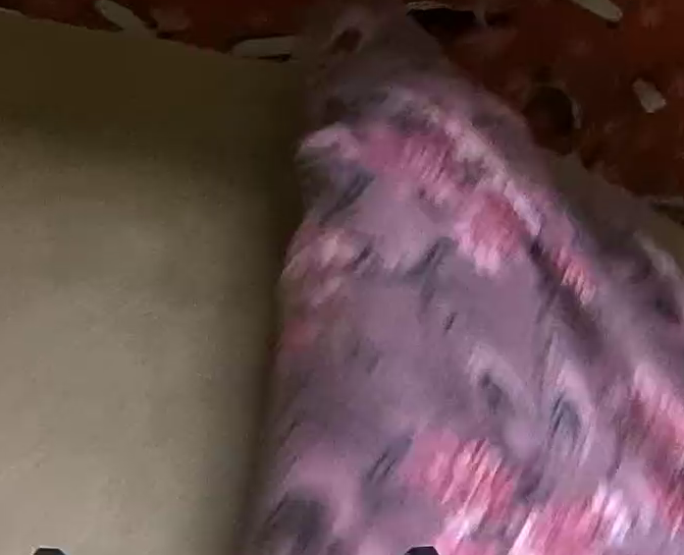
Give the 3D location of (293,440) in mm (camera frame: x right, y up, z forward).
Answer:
(-11, -38, 143)

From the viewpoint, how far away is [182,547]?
15.1 centimetres

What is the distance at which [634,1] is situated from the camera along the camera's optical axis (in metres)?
0.30

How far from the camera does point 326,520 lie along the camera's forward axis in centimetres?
12.9

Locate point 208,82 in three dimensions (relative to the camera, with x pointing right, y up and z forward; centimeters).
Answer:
(-4.9, 7.7, 23.4)

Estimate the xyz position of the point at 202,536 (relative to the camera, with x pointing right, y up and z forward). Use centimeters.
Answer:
(-3.6, -6.8, 15.5)

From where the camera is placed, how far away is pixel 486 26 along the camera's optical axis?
0.33 m

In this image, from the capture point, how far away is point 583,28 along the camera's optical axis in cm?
32.0

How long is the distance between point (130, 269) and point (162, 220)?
20mm

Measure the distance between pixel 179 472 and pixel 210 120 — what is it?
0.13 metres

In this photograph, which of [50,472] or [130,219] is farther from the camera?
[130,219]

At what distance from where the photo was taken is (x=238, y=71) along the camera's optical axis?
0.799 feet

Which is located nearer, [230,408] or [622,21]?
[230,408]

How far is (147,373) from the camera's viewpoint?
0.558 ft

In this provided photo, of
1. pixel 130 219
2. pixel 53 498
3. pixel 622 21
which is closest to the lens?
pixel 53 498

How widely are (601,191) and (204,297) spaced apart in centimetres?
23.3

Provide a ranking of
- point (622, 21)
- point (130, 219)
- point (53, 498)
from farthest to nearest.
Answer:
point (622, 21) > point (130, 219) > point (53, 498)

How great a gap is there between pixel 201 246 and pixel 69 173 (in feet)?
0.16

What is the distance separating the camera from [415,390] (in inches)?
5.91

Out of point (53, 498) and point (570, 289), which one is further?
point (570, 289)

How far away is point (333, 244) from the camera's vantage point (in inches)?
6.75

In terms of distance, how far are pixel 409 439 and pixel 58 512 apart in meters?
0.09

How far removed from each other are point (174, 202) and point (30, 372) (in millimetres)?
72
